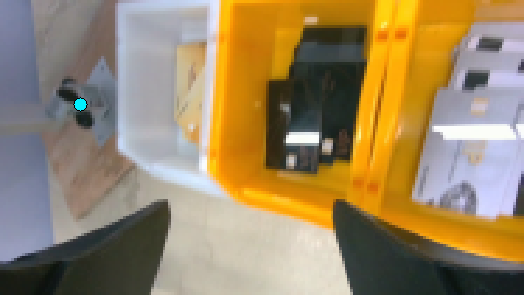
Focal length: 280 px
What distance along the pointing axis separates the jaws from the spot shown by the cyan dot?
About 9.2 inches
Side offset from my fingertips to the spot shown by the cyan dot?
Left by 9.2 inches
